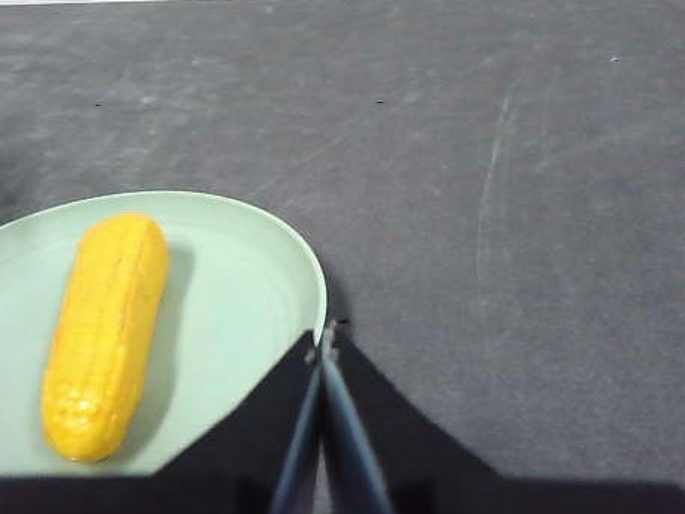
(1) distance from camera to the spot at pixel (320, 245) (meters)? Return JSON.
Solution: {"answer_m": 0.362}
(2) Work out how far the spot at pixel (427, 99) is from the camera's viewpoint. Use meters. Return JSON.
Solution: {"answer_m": 0.505}
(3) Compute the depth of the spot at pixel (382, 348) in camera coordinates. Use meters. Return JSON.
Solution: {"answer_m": 0.299}
